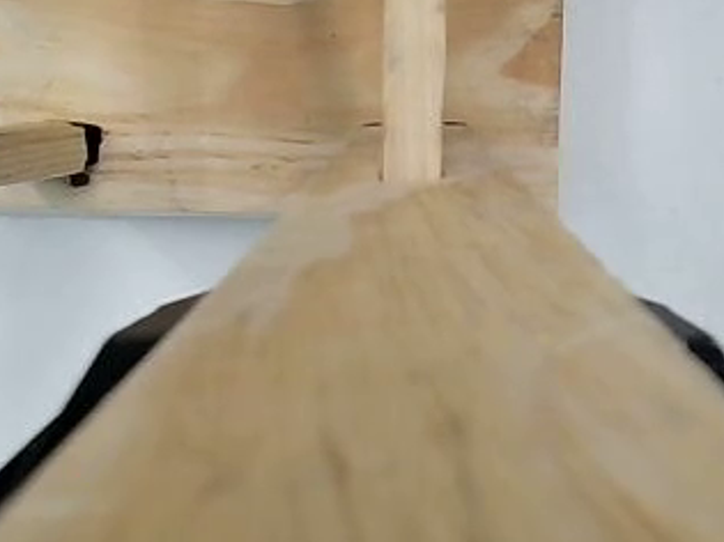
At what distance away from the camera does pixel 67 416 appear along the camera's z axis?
63 millimetres

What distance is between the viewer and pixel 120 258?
0.855 ft

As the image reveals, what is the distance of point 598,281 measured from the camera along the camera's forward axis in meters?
0.077

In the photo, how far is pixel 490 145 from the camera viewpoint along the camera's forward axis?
0.194m

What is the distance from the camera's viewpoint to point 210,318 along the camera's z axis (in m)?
0.072

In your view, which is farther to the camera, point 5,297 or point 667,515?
point 5,297

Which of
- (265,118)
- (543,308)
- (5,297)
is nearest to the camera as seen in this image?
(543,308)

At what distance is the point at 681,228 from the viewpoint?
228mm

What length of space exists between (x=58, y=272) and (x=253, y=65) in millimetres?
122

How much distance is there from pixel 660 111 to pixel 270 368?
0.664 feet

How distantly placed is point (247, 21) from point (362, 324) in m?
0.157

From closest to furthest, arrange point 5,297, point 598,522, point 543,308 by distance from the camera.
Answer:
point 598,522
point 543,308
point 5,297

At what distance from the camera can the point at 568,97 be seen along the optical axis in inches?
8.92

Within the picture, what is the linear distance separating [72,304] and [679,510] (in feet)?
0.850

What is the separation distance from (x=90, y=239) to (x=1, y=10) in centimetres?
8.3

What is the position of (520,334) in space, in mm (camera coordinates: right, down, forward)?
(15, 6, 66)

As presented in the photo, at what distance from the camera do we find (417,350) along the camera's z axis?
64mm

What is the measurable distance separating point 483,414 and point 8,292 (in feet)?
0.864

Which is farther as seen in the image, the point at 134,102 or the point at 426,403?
the point at 134,102

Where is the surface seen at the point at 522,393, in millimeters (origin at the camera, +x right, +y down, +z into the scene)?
(13, 10, 56)

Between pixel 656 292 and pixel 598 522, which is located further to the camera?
pixel 656 292

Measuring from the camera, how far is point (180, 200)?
0.698 ft

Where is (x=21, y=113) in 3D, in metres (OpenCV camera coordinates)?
(-0.105, -0.049, 0.219)
